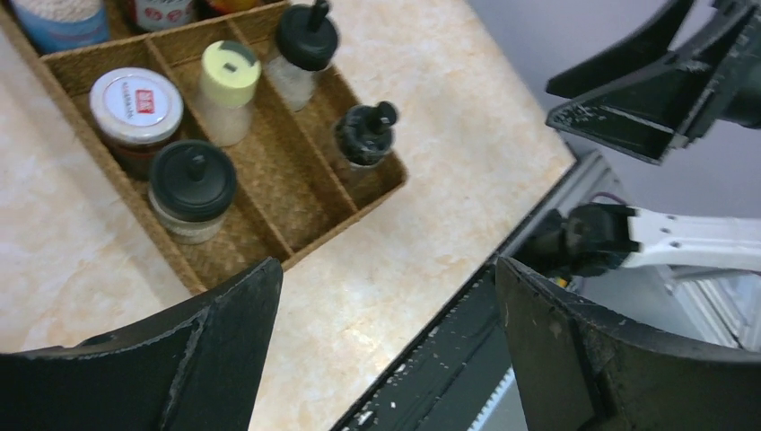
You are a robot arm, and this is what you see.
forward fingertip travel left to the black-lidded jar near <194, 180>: 4.9 inches
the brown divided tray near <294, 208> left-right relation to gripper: left
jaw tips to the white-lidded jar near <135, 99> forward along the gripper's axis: 7.2 inches
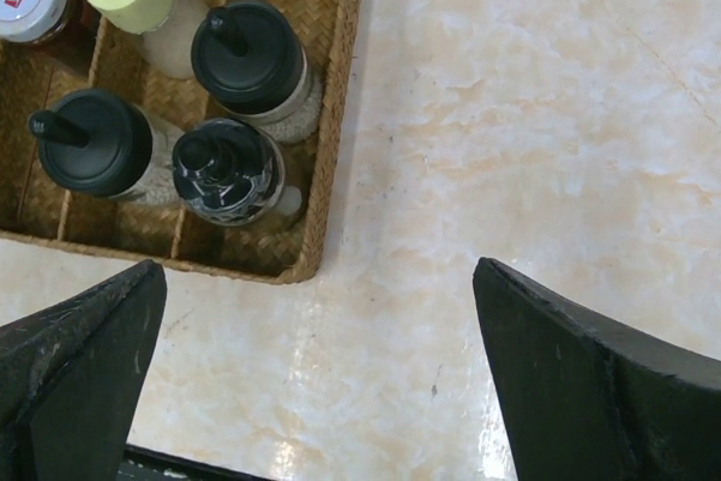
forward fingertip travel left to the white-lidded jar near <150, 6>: 8.6 inches
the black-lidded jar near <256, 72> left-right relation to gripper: left
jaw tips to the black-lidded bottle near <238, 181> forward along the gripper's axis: 4.2 inches
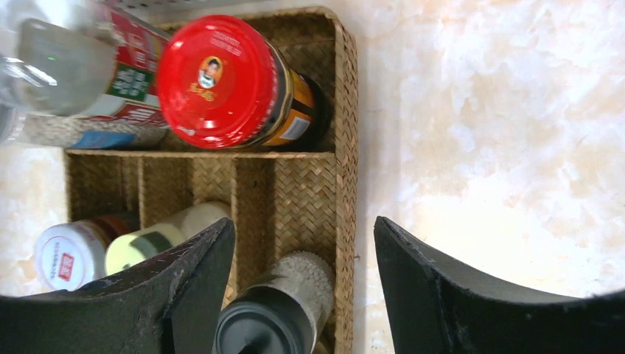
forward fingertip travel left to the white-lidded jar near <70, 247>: 1.4 inches
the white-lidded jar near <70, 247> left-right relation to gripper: left
